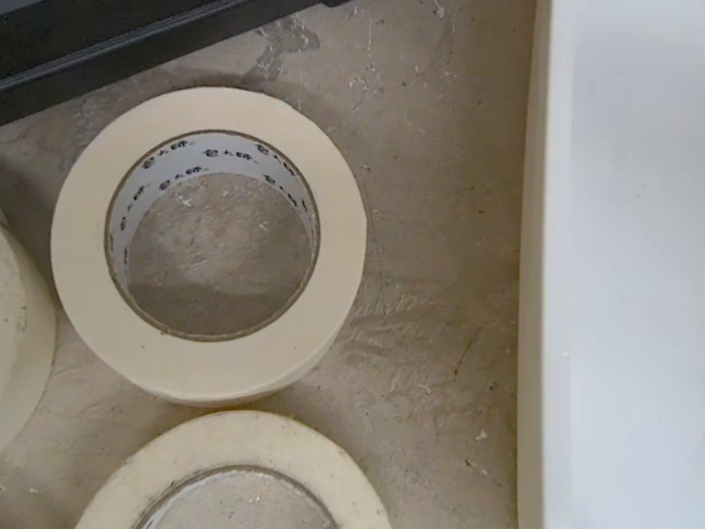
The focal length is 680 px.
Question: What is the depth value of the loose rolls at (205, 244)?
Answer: 296 millimetres

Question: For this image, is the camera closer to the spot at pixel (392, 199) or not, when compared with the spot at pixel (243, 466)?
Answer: No

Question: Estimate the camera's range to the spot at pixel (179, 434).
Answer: 239 millimetres

